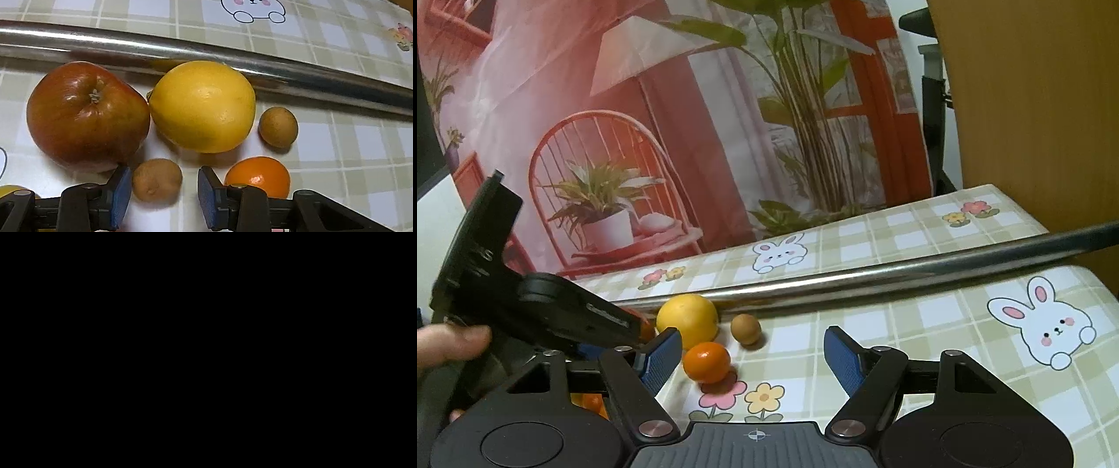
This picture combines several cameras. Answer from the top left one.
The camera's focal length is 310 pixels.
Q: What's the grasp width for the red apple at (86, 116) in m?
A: 0.063
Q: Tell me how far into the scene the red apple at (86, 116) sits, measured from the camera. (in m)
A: 0.141
